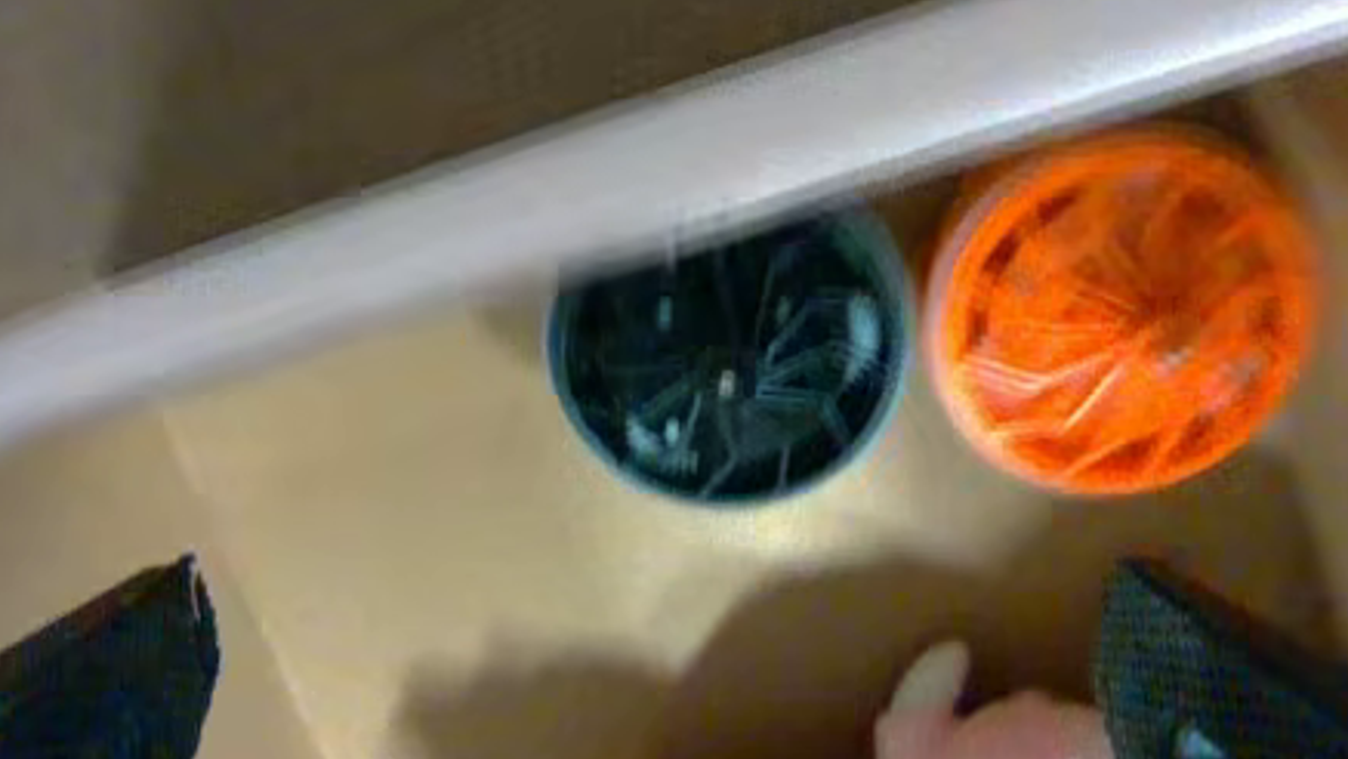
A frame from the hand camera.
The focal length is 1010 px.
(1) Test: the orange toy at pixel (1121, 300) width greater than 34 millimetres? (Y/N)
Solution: Y
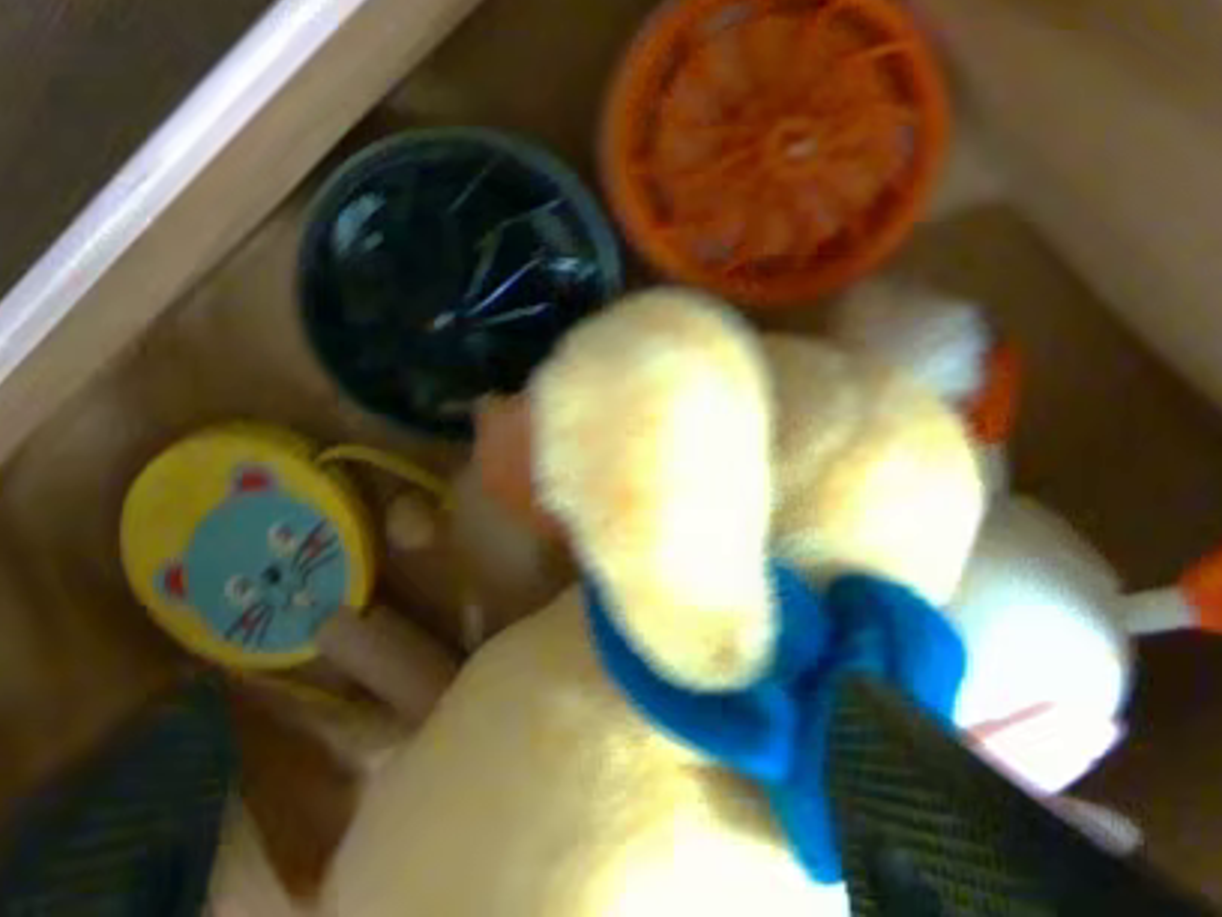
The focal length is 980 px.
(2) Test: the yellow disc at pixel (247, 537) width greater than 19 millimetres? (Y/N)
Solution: Y
